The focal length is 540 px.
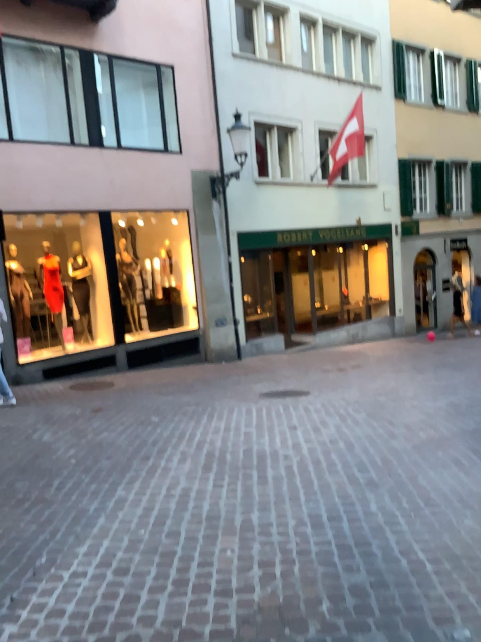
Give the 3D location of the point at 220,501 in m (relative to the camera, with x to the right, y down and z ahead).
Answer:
(-0.12, 1.21, 3.45)

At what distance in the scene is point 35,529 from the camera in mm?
3201

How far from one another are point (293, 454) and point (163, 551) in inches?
66.1

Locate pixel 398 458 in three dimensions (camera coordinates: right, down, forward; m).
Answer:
(1.22, 1.11, 4.10)

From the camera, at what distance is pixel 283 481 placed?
3.74 metres

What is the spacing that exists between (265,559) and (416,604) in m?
0.75

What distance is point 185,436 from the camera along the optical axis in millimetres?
4832

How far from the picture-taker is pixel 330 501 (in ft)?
11.1

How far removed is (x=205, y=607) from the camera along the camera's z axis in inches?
92.7

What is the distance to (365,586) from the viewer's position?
2436 mm

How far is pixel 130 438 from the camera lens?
480cm

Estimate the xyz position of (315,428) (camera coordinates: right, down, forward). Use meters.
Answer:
(0.70, 1.05, 4.89)

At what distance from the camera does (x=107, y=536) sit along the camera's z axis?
305 cm

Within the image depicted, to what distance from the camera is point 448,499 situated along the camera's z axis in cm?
337
